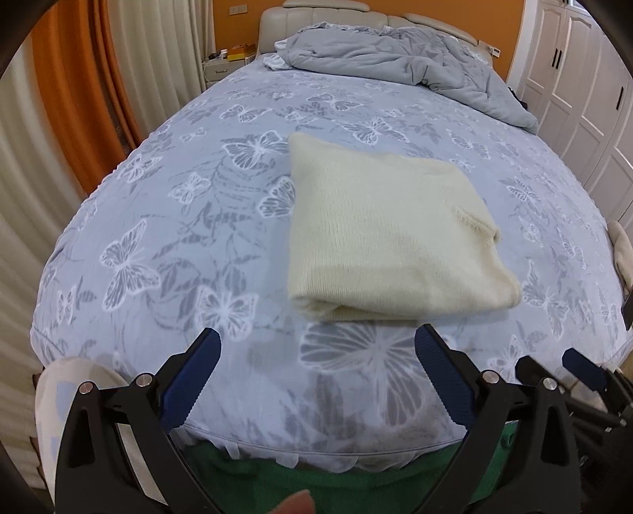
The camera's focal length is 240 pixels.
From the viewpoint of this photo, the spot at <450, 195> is 9.8 in away.
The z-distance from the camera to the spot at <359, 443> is 6.6 in.
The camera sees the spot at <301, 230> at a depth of 8.3 in.
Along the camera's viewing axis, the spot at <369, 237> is 7.6 in out.
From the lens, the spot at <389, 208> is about 8.2 in away.
